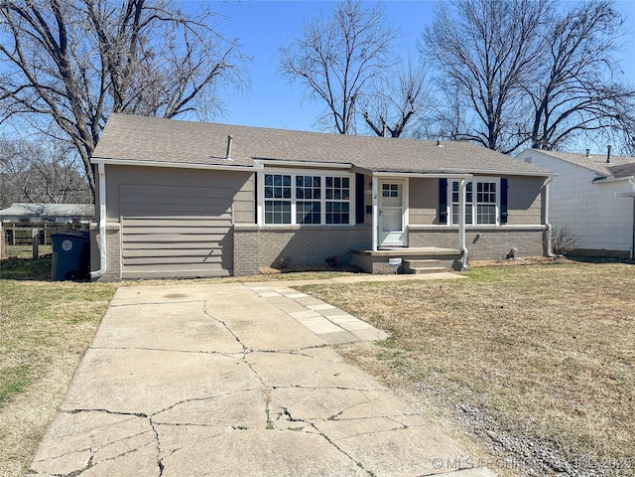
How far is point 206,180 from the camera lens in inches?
434

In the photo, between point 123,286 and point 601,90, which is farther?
point 601,90

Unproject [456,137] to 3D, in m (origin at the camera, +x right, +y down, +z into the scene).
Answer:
(9.51, -6.87, 29.80)

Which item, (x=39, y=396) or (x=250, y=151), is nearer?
(x=39, y=396)

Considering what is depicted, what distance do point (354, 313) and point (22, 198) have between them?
50523mm

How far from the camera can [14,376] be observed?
12.9ft

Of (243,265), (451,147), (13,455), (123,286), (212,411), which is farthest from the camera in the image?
(451,147)

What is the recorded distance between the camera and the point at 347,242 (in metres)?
12.9

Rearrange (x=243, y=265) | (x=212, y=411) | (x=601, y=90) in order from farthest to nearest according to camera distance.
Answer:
1. (x=601, y=90)
2. (x=243, y=265)
3. (x=212, y=411)

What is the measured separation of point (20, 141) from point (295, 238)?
79.4 ft

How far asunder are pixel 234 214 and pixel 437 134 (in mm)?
22207

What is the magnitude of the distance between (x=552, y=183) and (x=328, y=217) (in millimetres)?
12393

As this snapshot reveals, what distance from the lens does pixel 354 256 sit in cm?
1279

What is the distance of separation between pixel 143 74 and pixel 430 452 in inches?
807

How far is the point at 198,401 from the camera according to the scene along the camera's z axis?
345 centimetres

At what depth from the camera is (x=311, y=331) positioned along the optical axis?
5.71m

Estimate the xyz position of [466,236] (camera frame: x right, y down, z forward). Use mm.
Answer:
(4821, -80, 14102)

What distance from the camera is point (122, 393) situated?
365 centimetres

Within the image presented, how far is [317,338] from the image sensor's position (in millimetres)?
5387

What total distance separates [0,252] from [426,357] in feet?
51.5

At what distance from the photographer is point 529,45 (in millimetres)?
27391

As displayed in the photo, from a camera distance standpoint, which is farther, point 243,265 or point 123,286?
point 243,265

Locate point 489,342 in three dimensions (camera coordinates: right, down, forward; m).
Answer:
(2.03, 1.22, 5.16)
